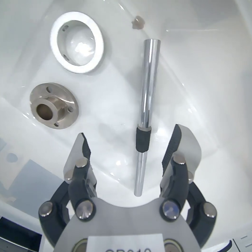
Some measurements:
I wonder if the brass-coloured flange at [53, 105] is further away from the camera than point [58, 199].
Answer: Yes.
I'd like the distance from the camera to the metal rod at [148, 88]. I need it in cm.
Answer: ~12.3 centimetres.
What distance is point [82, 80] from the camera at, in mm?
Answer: ~134 millimetres.
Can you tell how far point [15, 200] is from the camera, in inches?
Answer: ~9.9 inches.
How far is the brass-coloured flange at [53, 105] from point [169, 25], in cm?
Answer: ~14.6 centimetres.
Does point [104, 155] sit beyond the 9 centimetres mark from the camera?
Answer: Yes.
